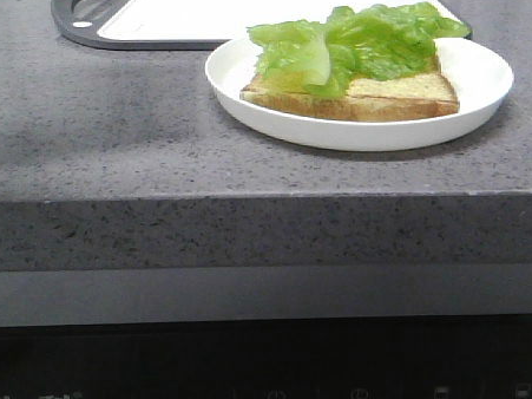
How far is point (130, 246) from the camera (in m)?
0.27
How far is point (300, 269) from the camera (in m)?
0.30
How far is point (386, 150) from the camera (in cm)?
28.4
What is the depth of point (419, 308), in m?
0.31
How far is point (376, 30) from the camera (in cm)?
34.0
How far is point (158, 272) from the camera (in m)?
0.30
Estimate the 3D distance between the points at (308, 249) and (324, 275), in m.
0.04
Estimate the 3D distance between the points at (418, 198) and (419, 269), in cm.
6.0
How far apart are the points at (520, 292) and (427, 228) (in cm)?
8.5
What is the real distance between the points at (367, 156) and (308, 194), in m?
0.04
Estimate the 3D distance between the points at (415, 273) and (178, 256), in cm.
12.4
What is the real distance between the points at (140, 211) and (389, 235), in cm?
11.4
